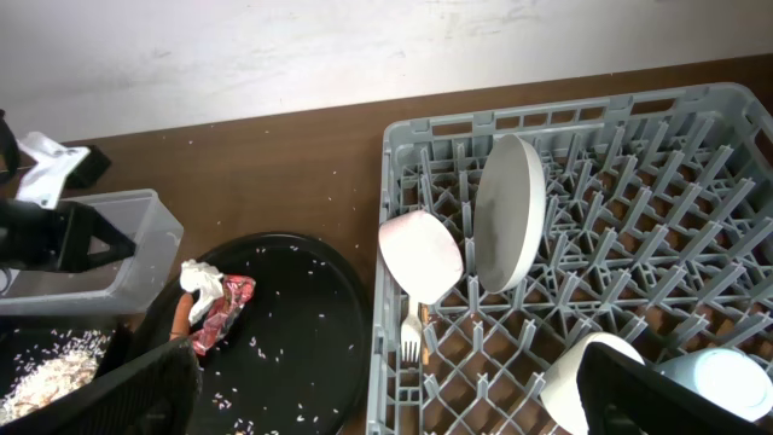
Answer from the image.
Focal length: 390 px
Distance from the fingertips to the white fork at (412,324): 0.416 m.
